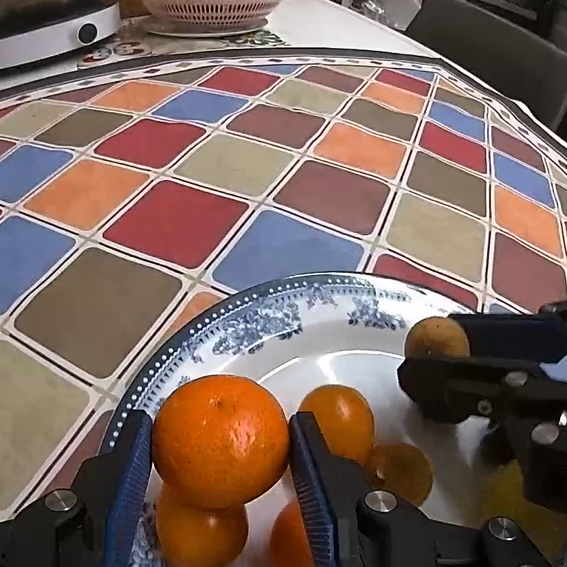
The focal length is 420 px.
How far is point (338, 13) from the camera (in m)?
0.69
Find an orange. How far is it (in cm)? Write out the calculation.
Position in the image: (218, 432)
Endpoints: (220, 375), (220, 508)
Apparent span = 508 - 375 = 133 px
Actual span ≈ 3.8 cm
Distance = focal length · actual span / apparent span = 420 · 3.8 / 133 = 12.0 cm
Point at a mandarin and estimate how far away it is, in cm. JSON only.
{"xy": [345, 417], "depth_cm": 14.5}
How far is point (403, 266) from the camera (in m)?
0.23
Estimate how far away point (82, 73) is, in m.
0.43
